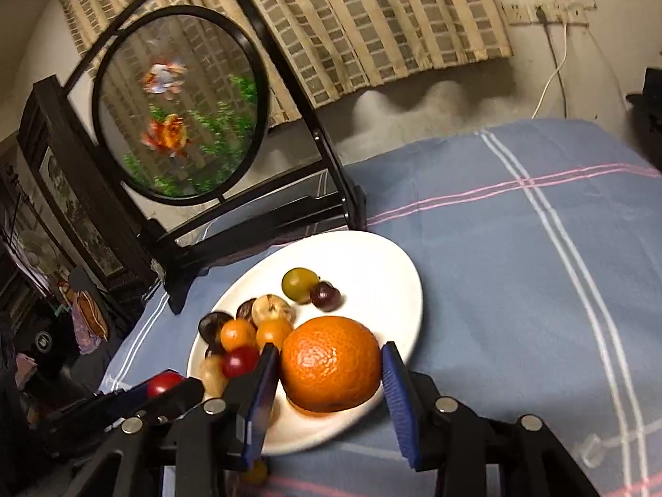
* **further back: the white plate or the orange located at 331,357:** white plate
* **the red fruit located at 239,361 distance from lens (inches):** 9.8
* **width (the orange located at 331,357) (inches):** 1.6
